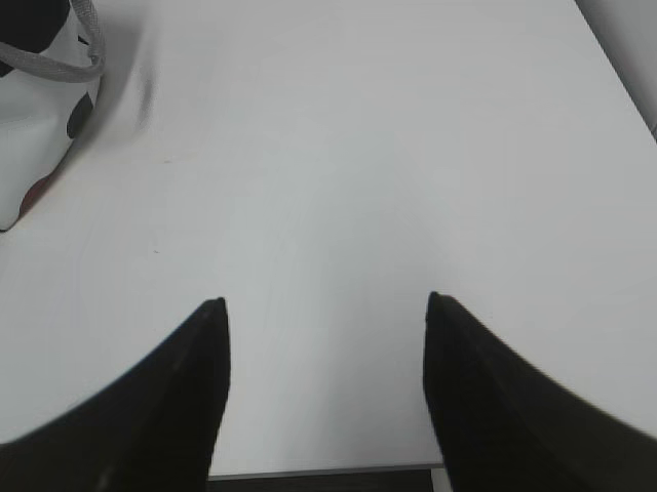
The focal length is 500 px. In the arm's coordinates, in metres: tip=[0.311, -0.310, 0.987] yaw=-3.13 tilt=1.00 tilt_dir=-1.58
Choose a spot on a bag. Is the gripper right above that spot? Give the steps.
Bag: pixel (48, 89)
Where the gripper would land: (309, 466)
Offset right in the picture ≈ -0.208 m
Offset up in the picture ≈ 0.269 m
Picture right, in the arm's axes = (cos(yaw), sin(yaw)) = (cos(-3.13), sin(-3.13)) = (-1.000, -0.012)
Picture up, in the arm's axes = (-sin(yaw), cos(yaw)) = (0.012, -1.000)
Move = offset right × picture right + offset up × picture up = -0.208 × (-1.000, -0.012) + 0.269 × (0.012, -1.000) = (0.211, -0.267) m
Target = tip + move = (0.311, -0.310) + (0.211, -0.267) = (0.522, -0.577) m
Length of the move = √(0.211² + (-0.267)²) = 0.340 m
Lined up (within 0.02 m)? 0.340 ≥ 0.02, so no
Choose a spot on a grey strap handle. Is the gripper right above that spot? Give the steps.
Grey strap handle: pixel (33, 64)
Where the gripper would land: (309, 466)
Offset right in the picture ≈ -0.206 m
Offset up in the picture ≈ 0.263 m
Picture right, in the arm's axes = (cos(yaw), sin(yaw)) = (cos(-3.13), sin(-3.13)) = (-1.000, -0.012)
Picture up, in the arm's axes = (-sin(yaw), cos(yaw)) = (0.012, -1.000)
Move = offset right × picture right + offset up × picture up = -0.206 × (-1.000, -0.012) + 0.263 × (0.012, -1.000) = (0.209, -0.261) m
Target = tip + move = (0.311, -0.310) + (0.209, -0.261) = (0.520, -0.571) m
Length of the move = √(0.209² + (-0.261)²) = 0.334 m
Lined up (within 0.02 m)? 0.334 ≥ 0.02, so no
